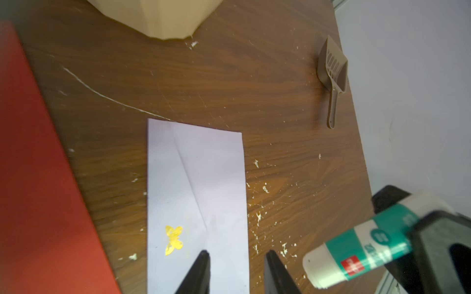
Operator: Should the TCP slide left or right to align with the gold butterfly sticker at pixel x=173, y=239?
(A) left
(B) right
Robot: (A)
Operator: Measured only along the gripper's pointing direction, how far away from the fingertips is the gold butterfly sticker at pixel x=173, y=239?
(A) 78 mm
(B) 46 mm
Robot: (B)
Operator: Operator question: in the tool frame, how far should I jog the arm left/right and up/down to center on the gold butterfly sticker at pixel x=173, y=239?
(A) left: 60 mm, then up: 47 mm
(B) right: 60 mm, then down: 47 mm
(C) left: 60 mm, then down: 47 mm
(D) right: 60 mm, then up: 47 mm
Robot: (C)
